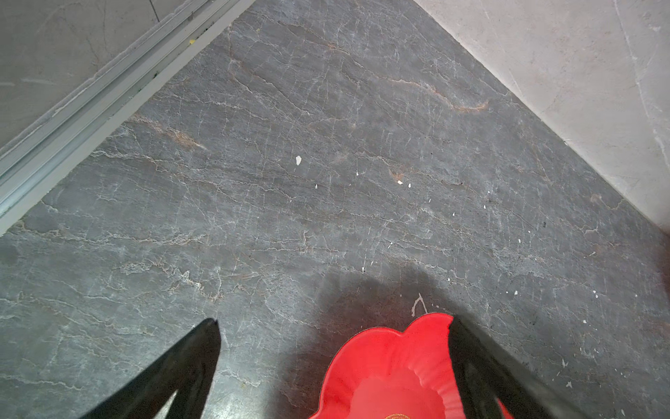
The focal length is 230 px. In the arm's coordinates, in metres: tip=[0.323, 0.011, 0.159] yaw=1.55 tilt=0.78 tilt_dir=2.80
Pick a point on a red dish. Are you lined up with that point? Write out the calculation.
Red dish: pixel (389, 376)
Spot straight below the gripper: (287, 297)
Offset right in the image ≈ 0.106 m
Offset up in the image ≈ -0.075 m
Image right, in the arm's axes = (cos(yaw), sin(yaw)) = (cos(1.55), sin(1.55)) = (0.021, 1.000)
Image up, in the arm's axes = (-sin(yaw), cos(yaw)) = (-1.000, 0.021)
Move = offset right × image right + offset up × image up = 0.106 × (0.021, 1.000) + (-0.075) × (-1.000, 0.021) = (0.077, 0.104) m
Goal = tip + move = (0.323, 0.011) + (0.077, 0.104) = (0.400, 0.115) m
Length of the move = √(0.077² + 0.104²) = 0.129 m
Lined up (within 0.02 m)? 0.129 ≥ 0.02, so no
